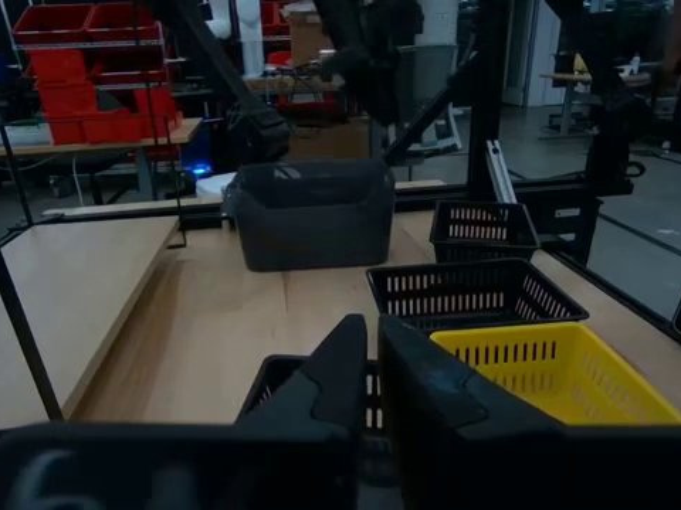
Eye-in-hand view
**How far to the side of the end effector does the grey basket at pixel column 300, row 220 lie, in mm? Reply in plain English.**
My estimate is 54mm to the left.

**How far must the arm move sideways so the gripper is aligned with the yellow basket at pixel column 549, row 361, in mm? Reply in plain English.**
144mm to the right, roughly.

**What's the z-distance of the yellow basket at pixel column 549, row 361 from the camera, in mm? Reply in plain English.**
It's roughly 333mm from the lens.

